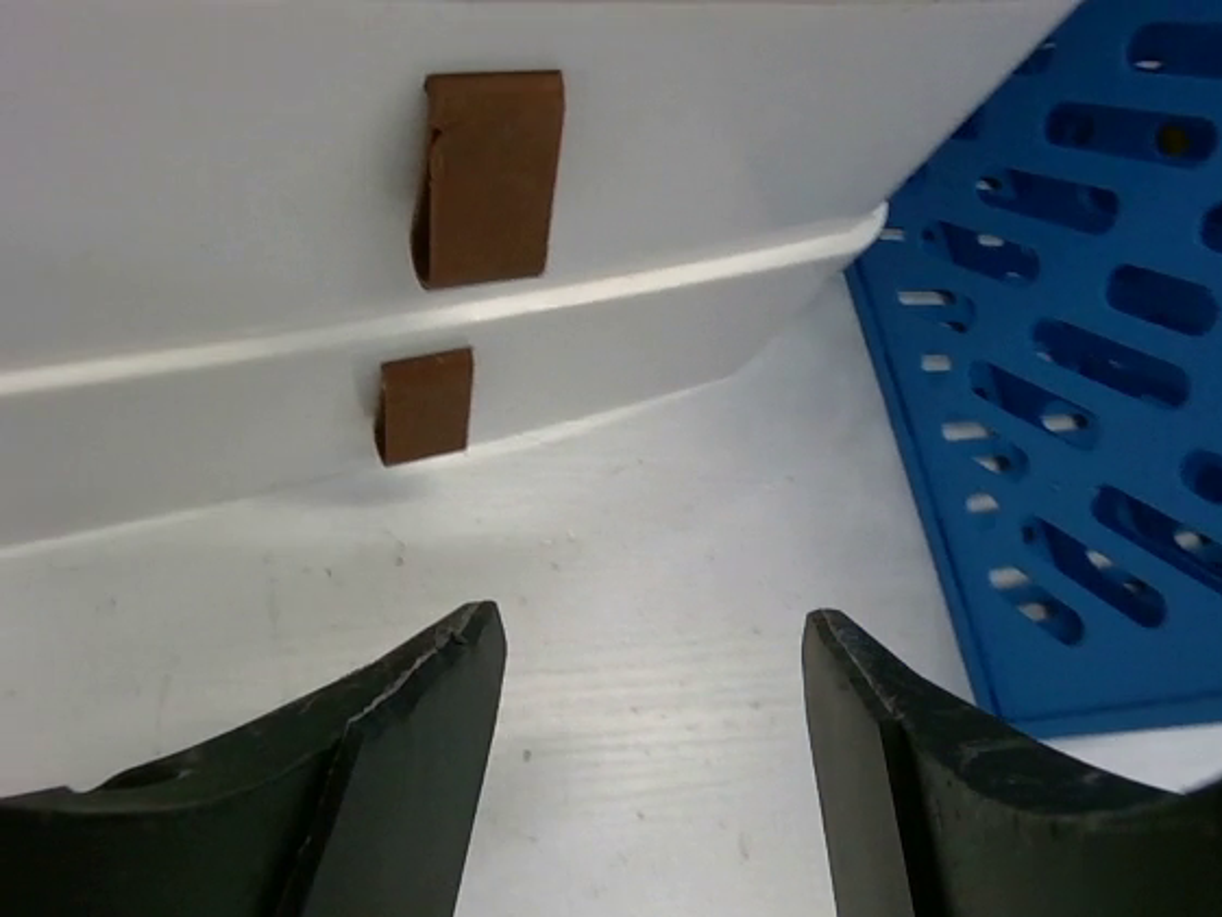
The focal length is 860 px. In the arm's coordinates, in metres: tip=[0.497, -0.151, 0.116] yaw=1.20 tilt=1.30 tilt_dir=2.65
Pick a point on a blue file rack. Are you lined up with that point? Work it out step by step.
Blue file rack: pixel (1133, 393)
Going straight down, the gripper lands at: (519, 718)
Error right in the picture ≈ 0.142 m
Error up in the picture ≈ 0.084 m
Picture right, in the arm's axes = (cos(yaw), sin(yaw)) = (cos(1.20), sin(1.20)) = (0.362, 0.932)
Picture up, in the arm's axes = (-sin(yaw), cos(yaw)) = (-0.932, 0.362)
Move = error right × picture right + error up × picture up = 0.142 × (0.362, 0.932) + 0.084 × (-0.932, 0.362) = (-0.027, 0.163) m
Goal = tip + move = (0.497, -0.151) + (-0.027, 0.163) = (0.470, 0.012) m
Length of the move = √((-0.027)² + 0.163²) = 0.165 m
Lined up (within 0.02 m)? 0.165 ≥ 0.02, so no
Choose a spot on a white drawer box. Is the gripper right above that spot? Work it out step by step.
White drawer box: pixel (218, 197)
Going straight down, the gripper lands at: (519, 718)
Error right in the picture ≈ -0.076 m
Error up in the picture ≈ 0.047 m
Picture right, in the arm's axes = (cos(yaw), sin(yaw)) = (cos(1.20), sin(1.20)) = (0.362, 0.932)
Picture up, in the arm's axes = (-sin(yaw), cos(yaw)) = (-0.932, 0.362)
Move = error right × picture right + error up × picture up = -0.076 × (0.362, 0.932) + 0.047 × (-0.932, 0.362) = (-0.071, -0.054) m
Goal = tip + move = (0.497, -0.151) + (-0.071, -0.054) = (0.426, -0.205) m
Length of the move = √((-0.071)² + (-0.054)²) = 0.089 m
Lined up (within 0.02 m)? 0.089 ≥ 0.02, so no
